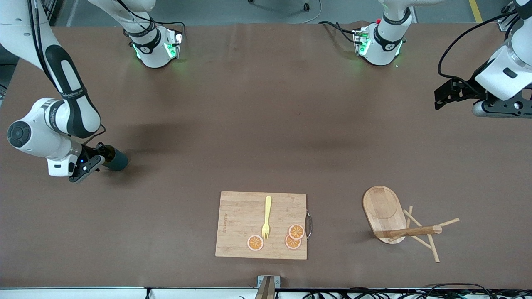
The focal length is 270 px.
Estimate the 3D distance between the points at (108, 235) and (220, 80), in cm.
77.8
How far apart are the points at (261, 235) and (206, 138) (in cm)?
46.0
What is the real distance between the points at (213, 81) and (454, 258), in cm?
118.8
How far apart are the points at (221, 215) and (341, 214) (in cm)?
45.3
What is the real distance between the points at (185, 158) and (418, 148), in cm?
96.3
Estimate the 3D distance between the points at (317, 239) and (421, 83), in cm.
84.5
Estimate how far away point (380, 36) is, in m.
1.16
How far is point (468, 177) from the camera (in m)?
1.08
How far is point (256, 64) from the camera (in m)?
1.28
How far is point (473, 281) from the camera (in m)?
0.94
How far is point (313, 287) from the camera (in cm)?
96.4
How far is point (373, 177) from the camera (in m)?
1.09
